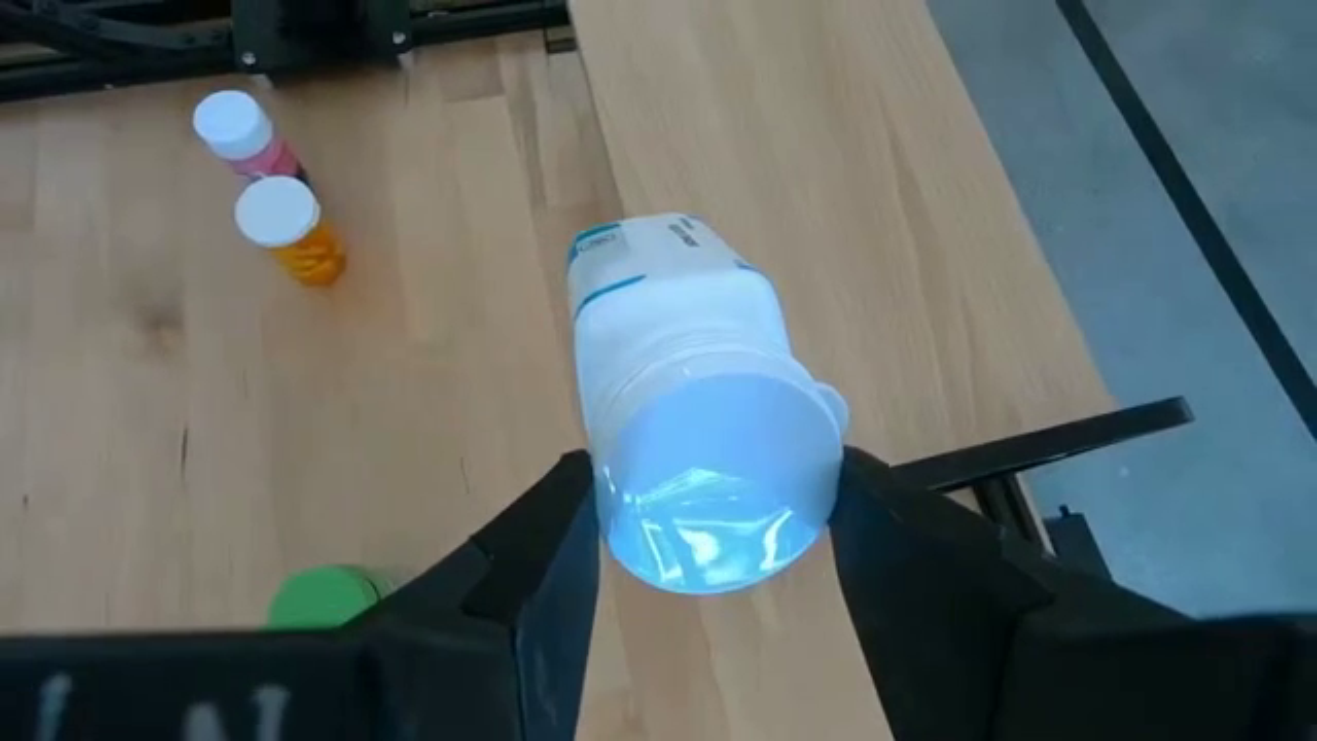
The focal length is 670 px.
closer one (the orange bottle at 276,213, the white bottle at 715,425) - the white bottle
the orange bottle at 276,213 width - 4 centimetres
